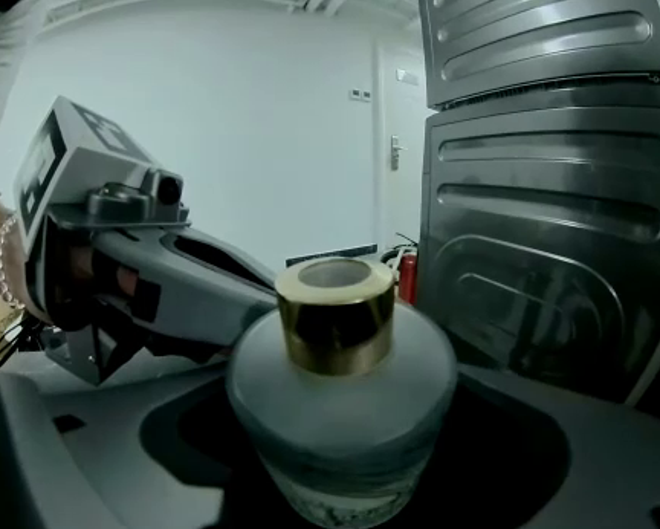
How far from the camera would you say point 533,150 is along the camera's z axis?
0.257 m

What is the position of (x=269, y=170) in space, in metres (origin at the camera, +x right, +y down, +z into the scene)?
(-0.479, -0.729, 1.710)

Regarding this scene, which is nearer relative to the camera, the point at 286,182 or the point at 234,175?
the point at 234,175

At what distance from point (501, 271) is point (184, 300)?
45.6 centimetres

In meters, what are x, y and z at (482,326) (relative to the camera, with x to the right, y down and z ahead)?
(0.308, 0.130, 0.410)

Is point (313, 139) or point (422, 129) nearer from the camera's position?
point (313, 139)

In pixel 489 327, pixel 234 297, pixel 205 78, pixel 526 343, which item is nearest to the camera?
pixel 234 297

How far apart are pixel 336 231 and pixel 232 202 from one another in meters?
0.927

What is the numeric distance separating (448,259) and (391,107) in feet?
6.856

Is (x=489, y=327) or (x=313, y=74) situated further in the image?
(x=313, y=74)

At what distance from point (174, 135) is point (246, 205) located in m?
0.748

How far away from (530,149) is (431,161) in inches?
8.65

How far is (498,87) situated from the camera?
0.272 meters

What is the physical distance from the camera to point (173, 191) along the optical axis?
0.136 meters

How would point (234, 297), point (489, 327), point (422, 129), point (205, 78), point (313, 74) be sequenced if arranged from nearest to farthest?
point (234, 297) → point (489, 327) → point (205, 78) → point (313, 74) → point (422, 129)

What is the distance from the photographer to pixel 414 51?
175.9 centimetres

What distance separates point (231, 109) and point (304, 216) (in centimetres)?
102.1

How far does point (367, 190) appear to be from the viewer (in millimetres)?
2090

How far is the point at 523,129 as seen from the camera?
26.2 cm

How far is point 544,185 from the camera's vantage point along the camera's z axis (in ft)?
0.843

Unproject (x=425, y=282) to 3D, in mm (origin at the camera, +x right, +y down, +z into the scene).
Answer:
(236, 45, 544)

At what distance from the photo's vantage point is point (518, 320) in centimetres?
33.5

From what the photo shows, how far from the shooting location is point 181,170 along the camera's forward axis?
57.67 inches
